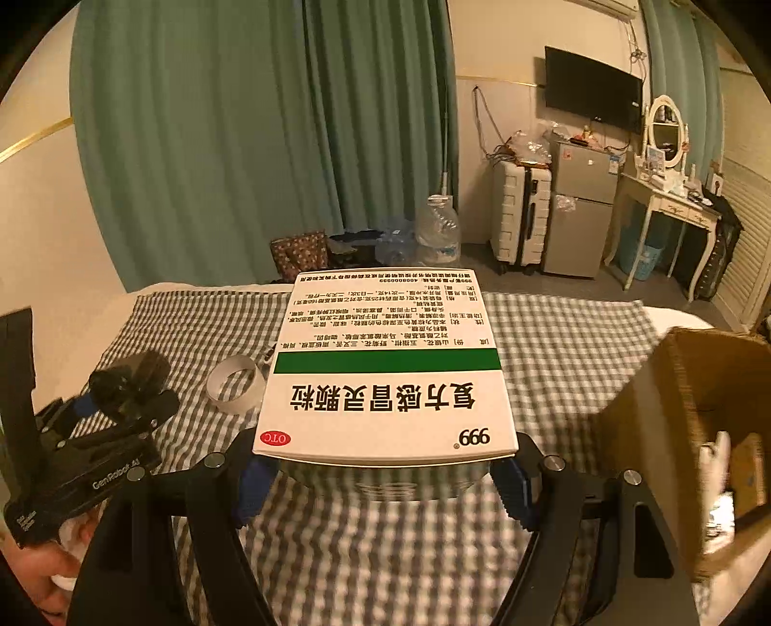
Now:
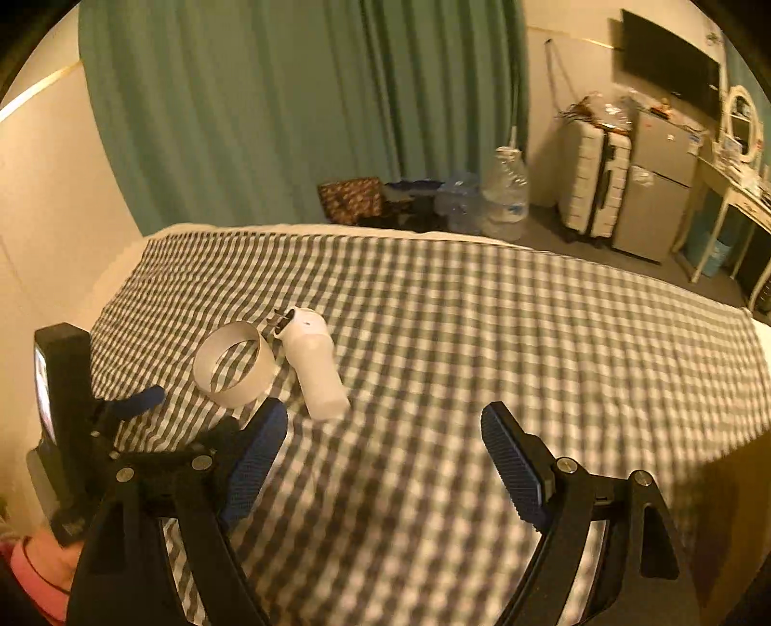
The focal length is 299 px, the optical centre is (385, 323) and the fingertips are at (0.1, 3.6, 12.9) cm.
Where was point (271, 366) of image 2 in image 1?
[262, 384]
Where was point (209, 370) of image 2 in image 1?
[216, 390]
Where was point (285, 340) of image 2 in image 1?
[270, 364]
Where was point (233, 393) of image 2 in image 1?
[237, 403]
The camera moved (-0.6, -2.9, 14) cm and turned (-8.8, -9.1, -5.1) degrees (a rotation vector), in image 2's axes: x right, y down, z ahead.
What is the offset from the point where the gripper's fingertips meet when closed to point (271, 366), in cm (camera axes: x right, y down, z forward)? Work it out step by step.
Match in image 1: (262, 384)
Lens distortion: too large to triangulate
Depth by eye: about 23.5 cm
Right of the camera: about -9.5 cm
Down from the camera: about 3.6 cm
Offset = (right, down, depth) - fingertips = (-9.5, 3.6, 23.5) - (0.1, 3.6, 12.9) = (-9.6, 0.0, 10.6) cm
Between the fingers? no
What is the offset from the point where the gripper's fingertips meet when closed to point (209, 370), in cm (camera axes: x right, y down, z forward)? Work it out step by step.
Match in image 1: (216, 390)
Lens distortion: too large to triangulate
Depth by eye: about 24.1 cm
Right of the camera: about -16.4 cm
Down from the camera: about 4.4 cm
Offset = (right, down, depth) - fingertips = (-16.4, 4.4, 24.1) - (0.1, 3.6, 12.9) = (-16.5, 0.8, 11.2) cm
Between the fingers? no
